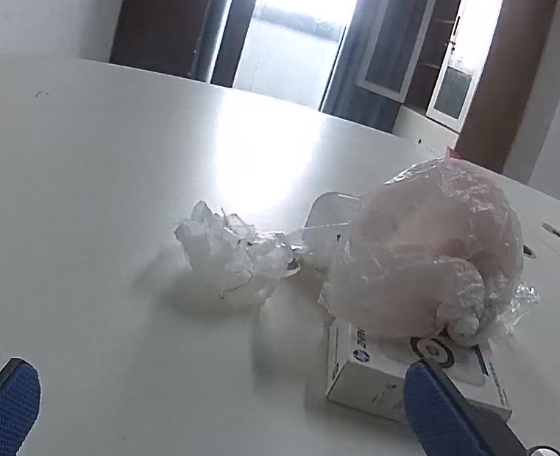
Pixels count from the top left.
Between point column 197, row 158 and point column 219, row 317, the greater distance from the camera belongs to point column 197, row 158.
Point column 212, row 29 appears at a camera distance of 305.6cm.
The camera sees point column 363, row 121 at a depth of 346.5cm.
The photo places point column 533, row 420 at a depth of 29.6cm.
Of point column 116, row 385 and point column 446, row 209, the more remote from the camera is point column 446, row 209.
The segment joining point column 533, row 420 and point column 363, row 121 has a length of 335.1cm.
